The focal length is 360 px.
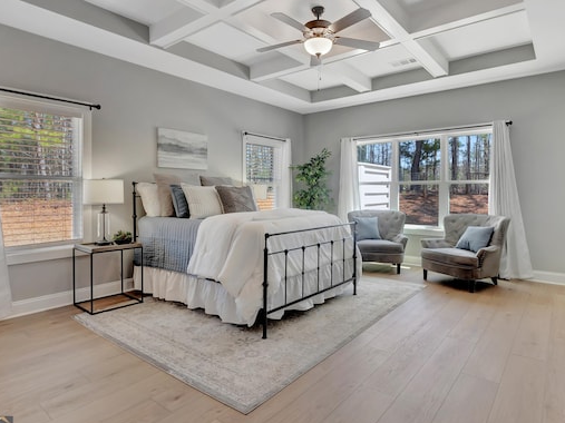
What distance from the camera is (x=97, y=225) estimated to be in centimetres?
407

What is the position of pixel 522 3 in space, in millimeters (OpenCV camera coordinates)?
(1991, -1727, 2851)

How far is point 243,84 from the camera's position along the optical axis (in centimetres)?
506

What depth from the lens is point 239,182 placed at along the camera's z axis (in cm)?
562

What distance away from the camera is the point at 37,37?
3573mm

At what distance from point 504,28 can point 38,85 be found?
189 inches

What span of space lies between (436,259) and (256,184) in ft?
9.65

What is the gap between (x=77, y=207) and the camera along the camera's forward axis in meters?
3.94

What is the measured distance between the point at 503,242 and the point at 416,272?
4.14 feet

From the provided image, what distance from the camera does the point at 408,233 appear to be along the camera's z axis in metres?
5.72

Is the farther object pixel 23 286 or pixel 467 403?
pixel 23 286

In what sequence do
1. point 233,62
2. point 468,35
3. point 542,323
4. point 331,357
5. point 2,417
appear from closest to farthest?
point 2,417, point 331,357, point 542,323, point 468,35, point 233,62

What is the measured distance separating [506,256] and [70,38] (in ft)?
18.7

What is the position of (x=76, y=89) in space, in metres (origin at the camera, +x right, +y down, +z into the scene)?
(-2.16, -1.29, 3.85)

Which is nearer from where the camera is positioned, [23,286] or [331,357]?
[331,357]

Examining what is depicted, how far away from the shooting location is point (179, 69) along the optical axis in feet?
14.8

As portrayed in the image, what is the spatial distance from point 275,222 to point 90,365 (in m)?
1.72

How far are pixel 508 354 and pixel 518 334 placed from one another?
47cm

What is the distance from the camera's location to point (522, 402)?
2.00m

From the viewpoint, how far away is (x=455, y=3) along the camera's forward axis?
3180mm

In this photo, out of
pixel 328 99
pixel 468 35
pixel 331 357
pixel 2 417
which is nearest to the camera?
pixel 2 417

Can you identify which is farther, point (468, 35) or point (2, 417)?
point (468, 35)

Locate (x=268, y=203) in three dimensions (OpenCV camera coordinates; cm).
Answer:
(-24, -15, 629)
